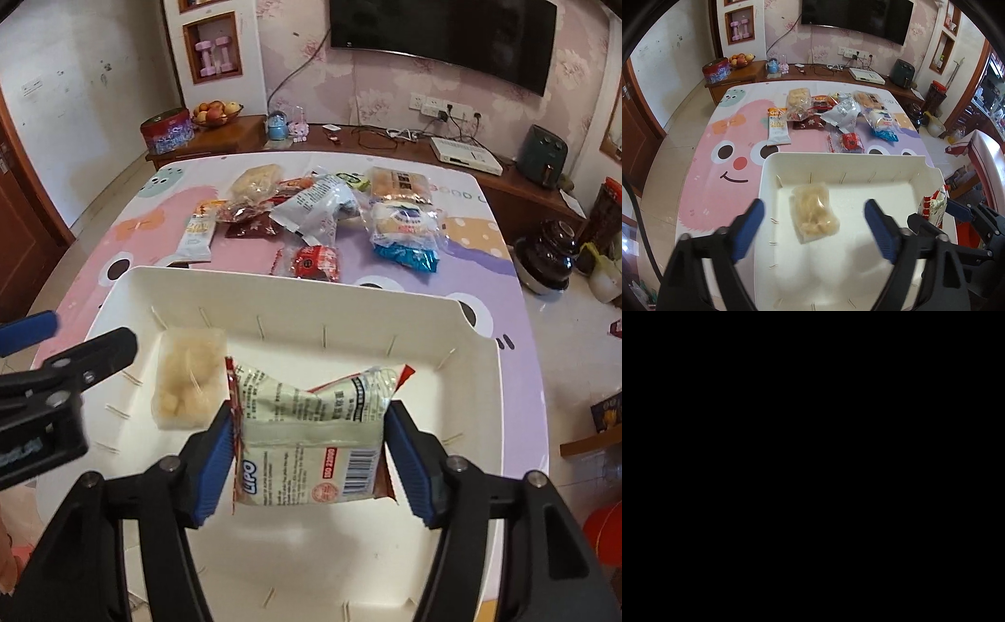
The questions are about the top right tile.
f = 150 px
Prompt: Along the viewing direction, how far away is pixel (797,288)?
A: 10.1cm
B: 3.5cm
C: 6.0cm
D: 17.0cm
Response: D

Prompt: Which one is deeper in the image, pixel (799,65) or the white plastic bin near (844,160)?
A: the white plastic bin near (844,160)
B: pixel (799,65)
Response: B

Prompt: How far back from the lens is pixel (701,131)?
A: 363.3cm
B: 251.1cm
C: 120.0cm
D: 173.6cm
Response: C

